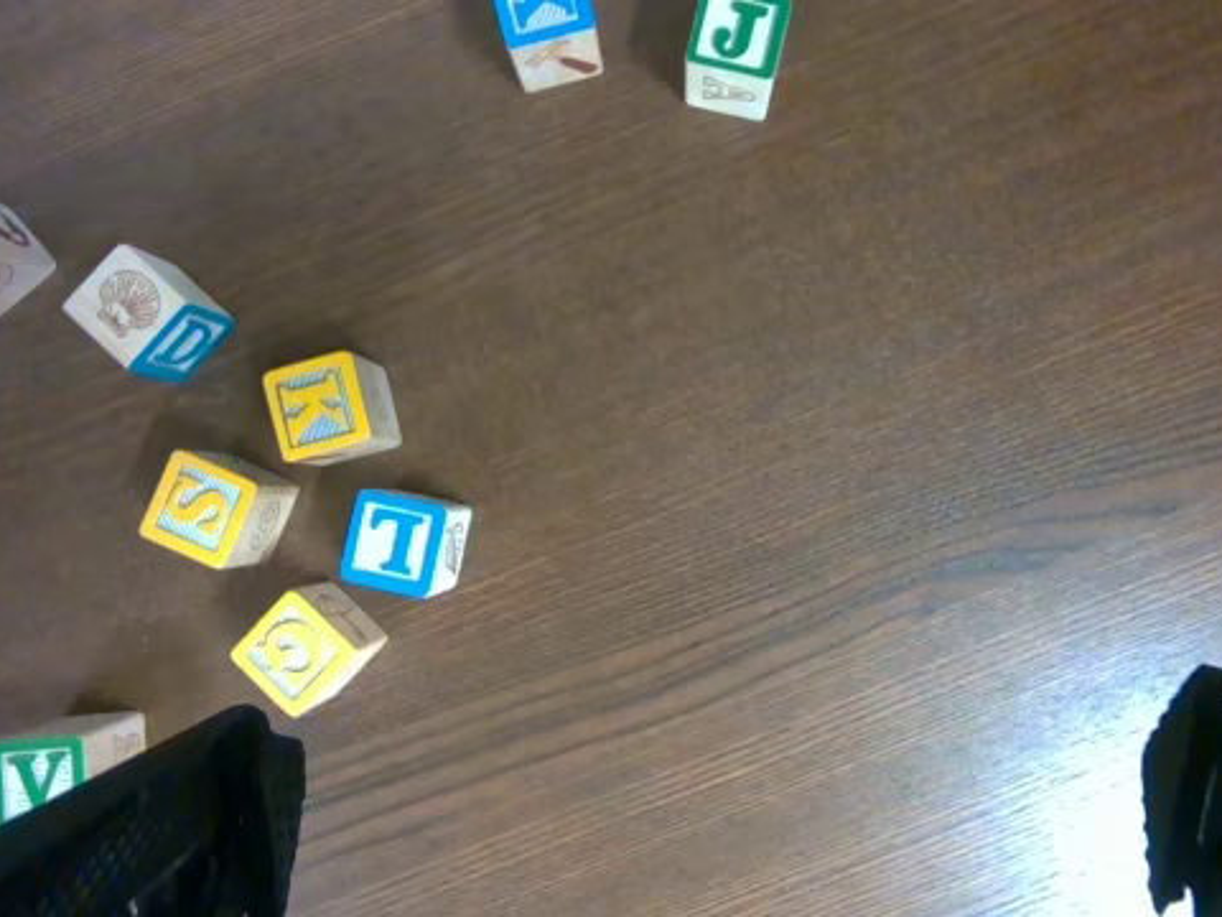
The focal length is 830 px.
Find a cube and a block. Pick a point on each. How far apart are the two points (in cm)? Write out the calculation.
Cube: pixel (220, 505), depth ~ 26.6 cm
Block: pixel (141, 306), depth ~ 26.9 cm
Difference in the image plane ~ 7.1 cm
Depth difference = 26.9 - 26.6 = 0.3 cm
Straight-line distance = sqrt(difference in the image plane**2 + depth difference**2) = sqrt(7.1**2 + 0.3**2) = 7.1 cm
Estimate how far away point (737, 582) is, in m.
0.294
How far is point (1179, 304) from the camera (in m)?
0.298
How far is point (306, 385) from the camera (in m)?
0.267
